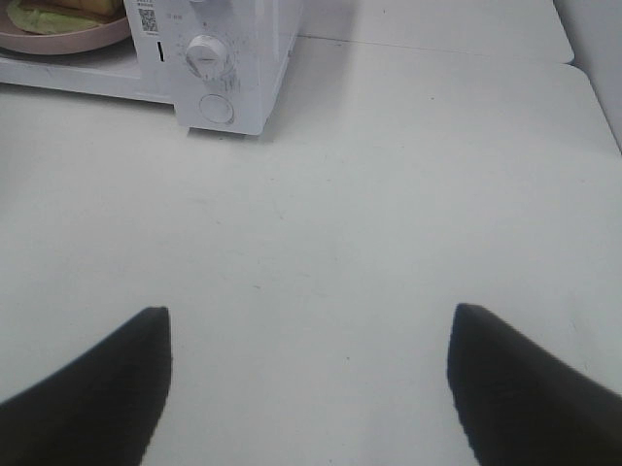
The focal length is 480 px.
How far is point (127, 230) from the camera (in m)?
0.45
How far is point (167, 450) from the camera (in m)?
0.33
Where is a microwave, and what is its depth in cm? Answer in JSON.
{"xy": [208, 57], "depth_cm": 44.0}
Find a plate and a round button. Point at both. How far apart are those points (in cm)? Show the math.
Plate: pixel (16, 39), depth ≈ 51.4 cm
Round button: pixel (217, 109), depth ≈ 50.1 cm
Difference in the image plane ≈ 22.6 cm
Depth difference = 51.4 − 50.1 = 1.3 cm
Straight-line distance = √(difference in the image plane² + depth difference²) = √(22.6² + 1.3²) = 22.6 cm
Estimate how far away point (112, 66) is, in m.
0.55
